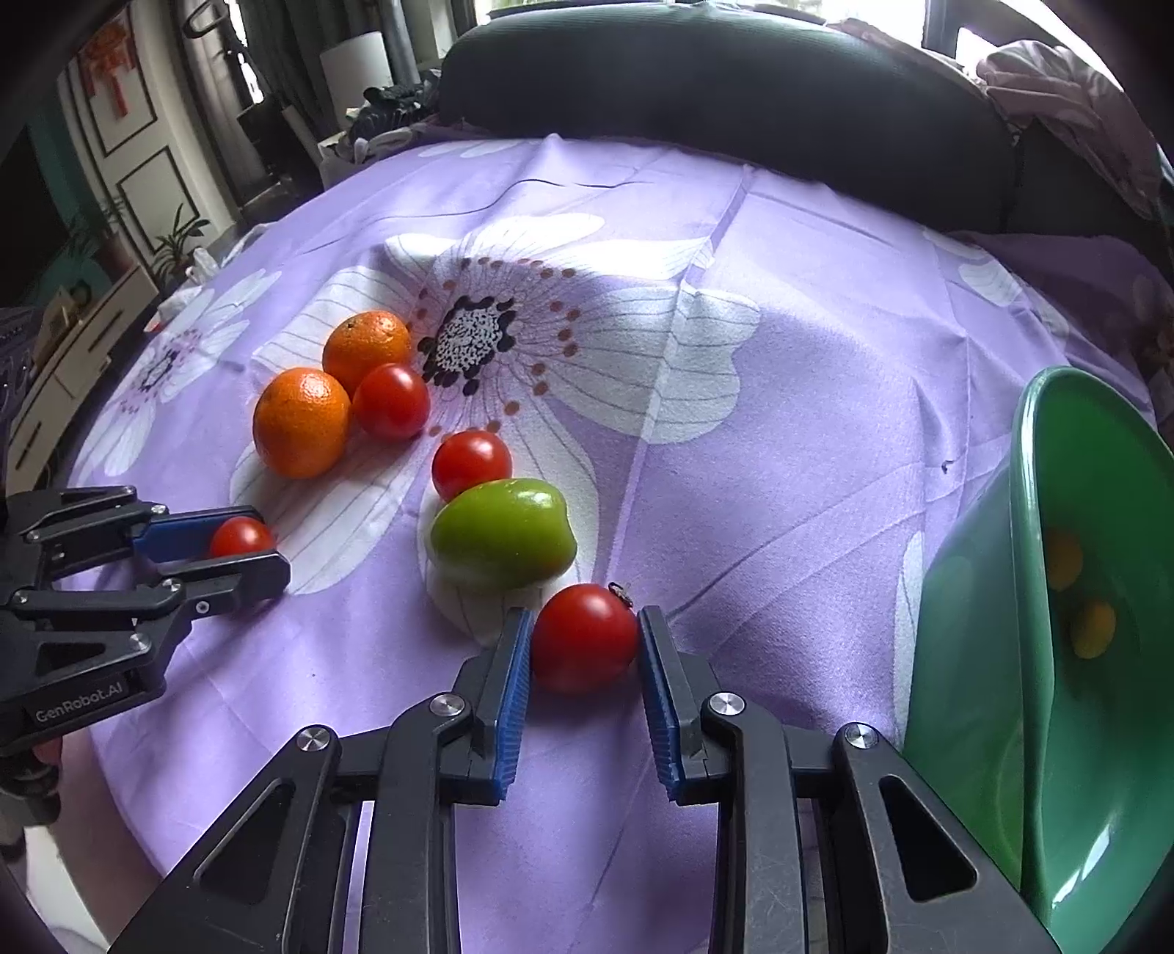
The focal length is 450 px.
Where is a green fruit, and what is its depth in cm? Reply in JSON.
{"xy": [503, 534], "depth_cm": 11.8}
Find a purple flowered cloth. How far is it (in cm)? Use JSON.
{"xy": [764, 382], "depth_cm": 14.3}
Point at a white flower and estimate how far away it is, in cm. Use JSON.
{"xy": [519, 316], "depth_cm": 17.9}
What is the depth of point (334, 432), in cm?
15.3
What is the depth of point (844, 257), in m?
0.227
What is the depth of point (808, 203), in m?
0.273
